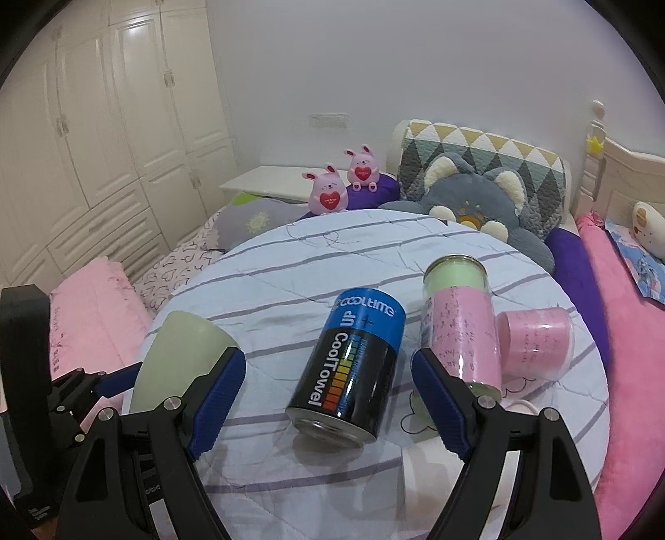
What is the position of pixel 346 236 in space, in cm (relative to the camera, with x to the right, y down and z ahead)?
(2.6, -6.8, 36.3)

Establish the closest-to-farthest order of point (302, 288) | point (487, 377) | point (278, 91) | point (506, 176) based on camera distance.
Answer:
1. point (487, 377)
2. point (302, 288)
3. point (506, 176)
4. point (278, 91)

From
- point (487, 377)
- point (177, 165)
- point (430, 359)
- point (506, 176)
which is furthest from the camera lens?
point (177, 165)

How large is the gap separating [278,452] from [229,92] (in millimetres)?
1995

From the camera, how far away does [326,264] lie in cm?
32.2

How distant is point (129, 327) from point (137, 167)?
4.026 ft

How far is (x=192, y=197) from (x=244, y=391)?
180.8 cm

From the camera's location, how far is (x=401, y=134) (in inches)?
33.77

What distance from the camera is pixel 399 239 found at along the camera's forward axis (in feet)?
1.14

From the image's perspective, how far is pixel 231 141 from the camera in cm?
164.3

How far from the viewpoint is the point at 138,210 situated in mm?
1279

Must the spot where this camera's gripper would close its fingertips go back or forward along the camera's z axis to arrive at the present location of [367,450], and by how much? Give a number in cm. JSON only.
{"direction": "forward", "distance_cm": 2.8}

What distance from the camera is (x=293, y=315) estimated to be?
0.866 ft

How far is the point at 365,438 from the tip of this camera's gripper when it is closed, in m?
0.06

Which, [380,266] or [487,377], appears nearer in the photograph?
[487,377]

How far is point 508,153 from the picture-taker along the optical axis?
0.65 m

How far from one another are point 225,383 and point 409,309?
20.6 centimetres

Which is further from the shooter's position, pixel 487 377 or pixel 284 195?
pixel 284 195

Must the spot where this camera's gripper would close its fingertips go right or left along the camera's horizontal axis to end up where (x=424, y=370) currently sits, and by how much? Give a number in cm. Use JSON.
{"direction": "right", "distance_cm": 4.0}

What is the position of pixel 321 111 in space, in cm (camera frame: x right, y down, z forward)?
(-3.3, -91.3, 113.1)

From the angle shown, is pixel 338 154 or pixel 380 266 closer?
pixel 380 266

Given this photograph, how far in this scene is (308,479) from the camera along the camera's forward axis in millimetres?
144

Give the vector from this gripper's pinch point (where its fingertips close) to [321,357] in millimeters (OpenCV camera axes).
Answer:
(-5, 11, 33)

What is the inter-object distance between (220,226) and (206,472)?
46.42 inches

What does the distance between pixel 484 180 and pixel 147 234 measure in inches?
73.29

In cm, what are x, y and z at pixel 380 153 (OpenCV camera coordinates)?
(25.6, -64.2, 112.2)

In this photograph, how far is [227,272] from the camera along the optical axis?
33.2cm
